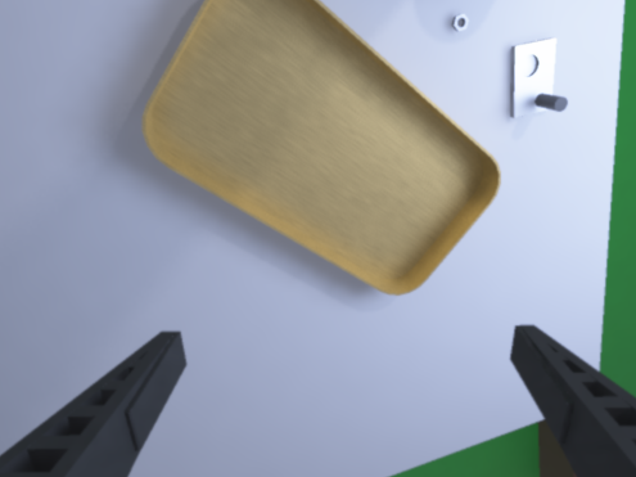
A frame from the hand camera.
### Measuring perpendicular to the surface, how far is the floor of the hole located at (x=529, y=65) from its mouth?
0.7 centimetres

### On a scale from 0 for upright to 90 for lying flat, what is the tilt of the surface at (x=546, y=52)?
90°

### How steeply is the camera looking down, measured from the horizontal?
64°

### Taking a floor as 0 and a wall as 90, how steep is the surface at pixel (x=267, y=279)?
0°

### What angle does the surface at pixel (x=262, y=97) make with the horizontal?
0°

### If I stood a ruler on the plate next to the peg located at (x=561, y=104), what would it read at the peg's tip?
3.4 centimetres

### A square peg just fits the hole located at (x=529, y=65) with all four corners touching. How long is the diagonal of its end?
2.2 centimetres

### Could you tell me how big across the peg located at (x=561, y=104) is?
1.4 centimetres

